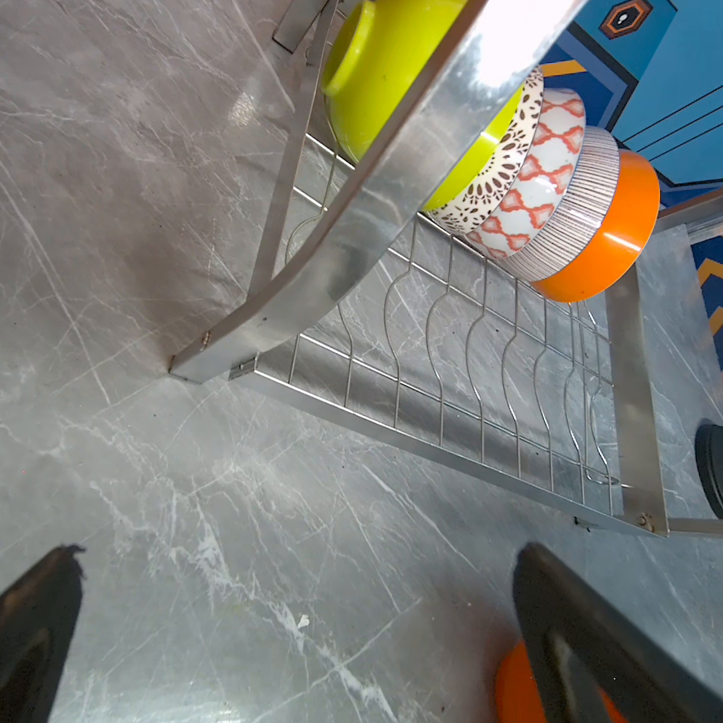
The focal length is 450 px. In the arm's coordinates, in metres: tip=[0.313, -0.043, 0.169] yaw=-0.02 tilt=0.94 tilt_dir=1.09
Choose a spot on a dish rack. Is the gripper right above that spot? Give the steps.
Dish rack: at (383, 329)
Spot straight below the gripper: (138, 520)
Gap right in the image ≈ 0.165 m
Gap up in the image ≈ 0.118 m
Image right, in the arm's axes = (cos(yaw), sin(yaw)) = (cos(-0.02), sin(-0.02)) = (1.000, -0.020)
Image up, in the arm's axes = (-sin(yaw), cos(yaw)) = (0.020, 1.000)
Move = gap right * image right + gap up * image up = 0.165 * (1.000, -0.020) + 0.118 * (0.020, 1.000) = (0.167, 0.115) m
New position = tip + move = (0.313, -0.043) + (0.167, 0.115) = (0.480, 0.072) m
Distance to move = sqrt(0.167^2 + 0.115^2) = 0.203 m
Lined up (within 0.02 m)? 0.203 >= 0.02, so no
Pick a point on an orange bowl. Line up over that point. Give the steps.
Orange bowl: at (619, 241)
Spot straight below the gripper: (138, 520)
Gap right in the image ≈ 0.273 m
Gap up in the image ≈ 0.162 m
Image right, in the arm's axes = (cos(yaw), sin(yaw)) = (cos(-0.02), sin(-0.02)) = (1.000, -0.020)
Image up, in the arm's axes = (-sin(yaw), cos(yaw)) = (0.020, 1.000)
Move = gap right * image right + gap up * image up = 0.273 * (1.000, -0.020) + 0.162 * (0.020, 1.000) = (0.276, 0.157) m
New position = tip + move = (0.313, -0.043) + (0.276, 0.157) = (0.589, 0.114) m
Distance to move = sqrt(0.276^2 + 0.157^2) = 0.318 m
Lined up to begin with (within 0.02 m)? 0.318 >= 0.02, so no
